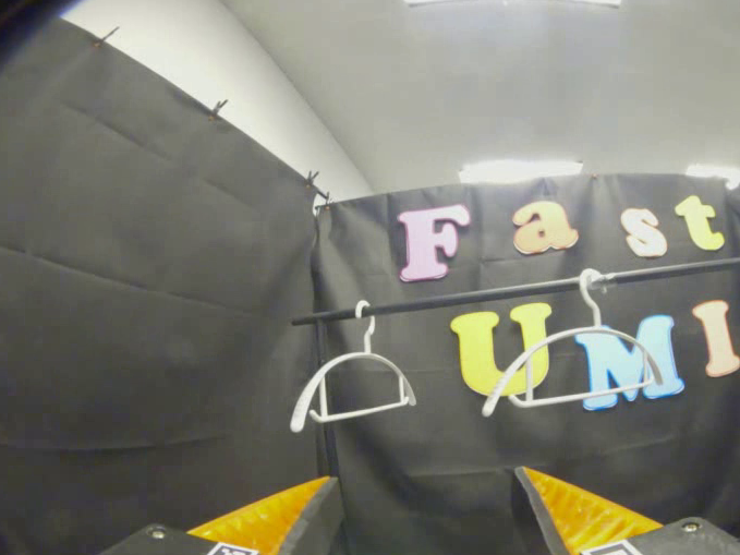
Where along the depth axis is the smooth dark rail located at x=557, y=286, counting from the camera? (in cm) Roughly is fine. Just the number.
45

Give me the range from the camera to pixel x=218, y=208. (in cm) Roughly is fine. Just the number.
97

Range to pixel x=367, y=258? (in cm) Roughly is fine. Just the number.
133

